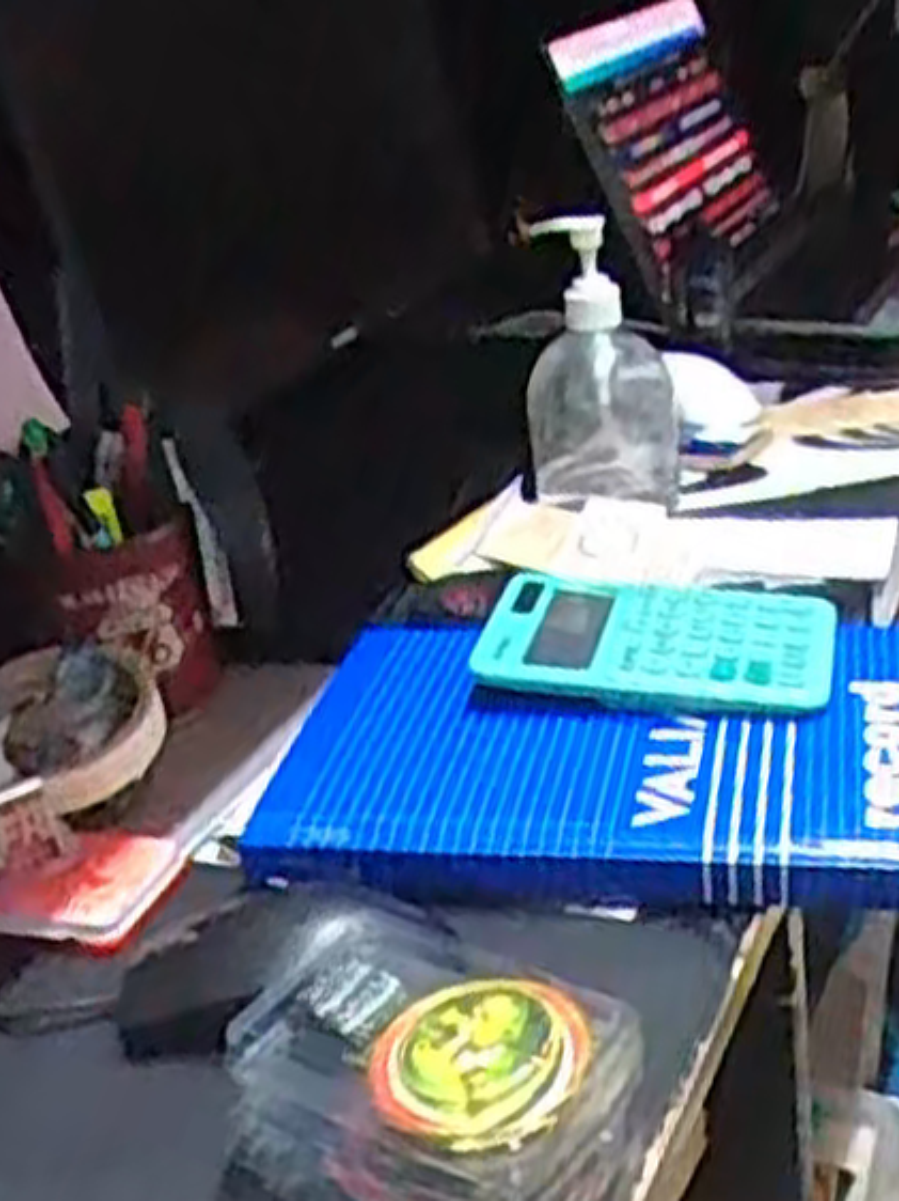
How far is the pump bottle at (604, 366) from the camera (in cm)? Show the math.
Endpoints: (602, 215), (602, 498)
Real size ≈ 16.8 cm
Size in the image = 498 - 215 = 283 px
Focal length ≈ 1600 px
Distance from the camera = focal length * real size / size in the image = 1600 * 16.8 / 283 = 95.0 cm
